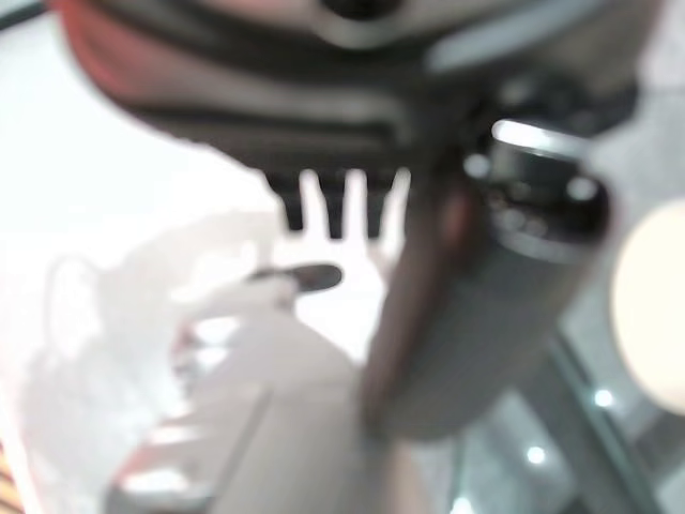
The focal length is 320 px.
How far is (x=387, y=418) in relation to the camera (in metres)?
0.093

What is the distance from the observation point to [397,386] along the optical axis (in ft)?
0.267

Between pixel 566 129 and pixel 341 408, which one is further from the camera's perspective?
pixel 341 408

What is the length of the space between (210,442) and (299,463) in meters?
0.023

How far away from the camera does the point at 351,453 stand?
91 millimetres

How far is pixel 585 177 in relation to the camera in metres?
0.050

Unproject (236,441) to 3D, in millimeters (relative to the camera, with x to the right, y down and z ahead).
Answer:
(-31, 44, 84)

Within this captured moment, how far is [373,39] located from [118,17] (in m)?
0.034

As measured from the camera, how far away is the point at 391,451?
0.329 feet

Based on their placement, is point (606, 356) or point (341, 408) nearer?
point (341, 408)

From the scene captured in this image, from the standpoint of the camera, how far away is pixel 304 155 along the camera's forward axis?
60 millimetres

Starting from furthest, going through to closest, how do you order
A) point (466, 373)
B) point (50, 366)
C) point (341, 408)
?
point (50, 366)
point (341, 408)
point (466, 373)

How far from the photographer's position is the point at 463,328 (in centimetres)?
6.0

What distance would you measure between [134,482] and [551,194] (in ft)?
0.332

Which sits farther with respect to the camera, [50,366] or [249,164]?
[50,366]

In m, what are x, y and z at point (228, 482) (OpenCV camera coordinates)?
(-0.029, 0.048, 0.074)

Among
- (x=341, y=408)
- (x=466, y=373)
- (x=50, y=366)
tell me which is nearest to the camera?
(x=466, y=373)

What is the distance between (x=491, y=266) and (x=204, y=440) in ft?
0.265

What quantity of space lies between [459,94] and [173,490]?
9.4 centimetres

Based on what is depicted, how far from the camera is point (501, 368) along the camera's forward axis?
0.067m

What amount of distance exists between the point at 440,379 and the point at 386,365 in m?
0.013

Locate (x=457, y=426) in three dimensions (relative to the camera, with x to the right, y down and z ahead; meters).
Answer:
(0.027, 0.042, 0.088)

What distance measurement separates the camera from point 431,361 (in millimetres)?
70
